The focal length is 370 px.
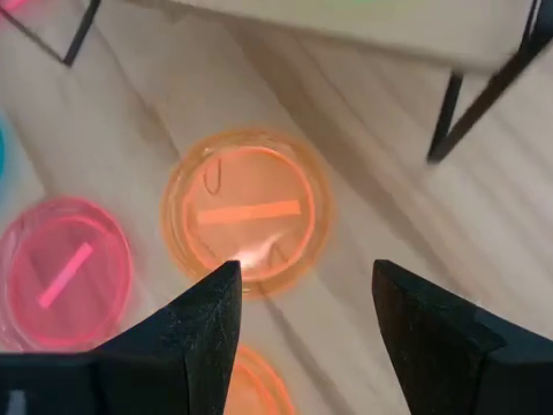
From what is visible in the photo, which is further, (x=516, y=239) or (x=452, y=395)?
(x=516, y=239)

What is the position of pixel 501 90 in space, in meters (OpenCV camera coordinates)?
(0.129, -0.067, 0.212)

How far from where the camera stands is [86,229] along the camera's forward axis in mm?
371

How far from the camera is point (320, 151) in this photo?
0.348 meters

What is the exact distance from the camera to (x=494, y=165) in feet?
1.053

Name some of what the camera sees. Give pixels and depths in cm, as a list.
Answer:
- orange plate (247, 213): 34.7 cm

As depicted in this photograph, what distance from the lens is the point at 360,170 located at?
13.35 inches

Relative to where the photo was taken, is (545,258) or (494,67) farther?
(545,258)

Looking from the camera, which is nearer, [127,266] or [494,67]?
[494,67]

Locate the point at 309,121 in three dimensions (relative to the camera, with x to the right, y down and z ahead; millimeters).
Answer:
(31, -82, 356)

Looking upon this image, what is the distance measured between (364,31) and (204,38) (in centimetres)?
24.0

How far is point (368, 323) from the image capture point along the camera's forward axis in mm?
313

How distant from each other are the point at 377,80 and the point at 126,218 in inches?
10.94

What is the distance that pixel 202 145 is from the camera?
14.47 inches

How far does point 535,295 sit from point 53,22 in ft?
1.863

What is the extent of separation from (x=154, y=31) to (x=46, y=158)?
7.11 inches

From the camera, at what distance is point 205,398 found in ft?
0.225

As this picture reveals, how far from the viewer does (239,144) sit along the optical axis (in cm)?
36.2
